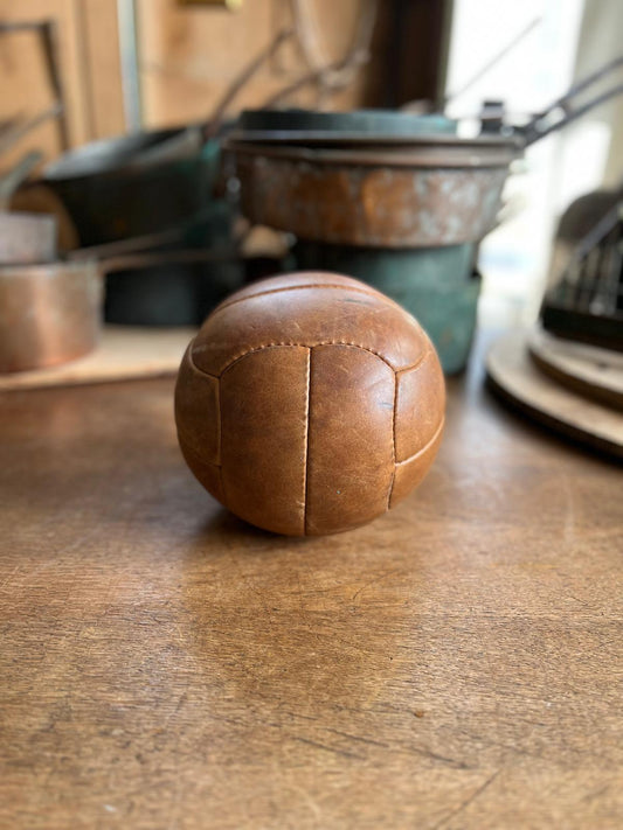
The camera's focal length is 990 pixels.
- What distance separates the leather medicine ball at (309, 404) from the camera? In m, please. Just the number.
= 0.789
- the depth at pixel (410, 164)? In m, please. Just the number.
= 1.058
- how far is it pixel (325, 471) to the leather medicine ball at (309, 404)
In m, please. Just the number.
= 0.056
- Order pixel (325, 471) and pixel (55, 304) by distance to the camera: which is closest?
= pixel (325, 471)
